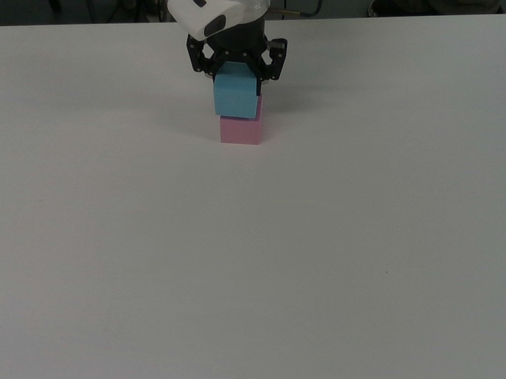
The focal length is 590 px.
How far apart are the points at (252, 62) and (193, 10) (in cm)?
14.8
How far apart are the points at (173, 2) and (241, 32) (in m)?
0.095
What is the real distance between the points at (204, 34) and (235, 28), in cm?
5.7
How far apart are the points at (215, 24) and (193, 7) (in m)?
0.033
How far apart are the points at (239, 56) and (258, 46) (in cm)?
3.6
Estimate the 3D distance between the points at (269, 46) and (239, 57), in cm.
4.7
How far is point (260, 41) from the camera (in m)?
0.814
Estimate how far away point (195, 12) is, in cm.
71.0
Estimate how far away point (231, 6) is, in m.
0.709
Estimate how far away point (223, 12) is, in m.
0.712
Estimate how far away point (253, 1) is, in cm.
71.8
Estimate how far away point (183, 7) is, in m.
0.715
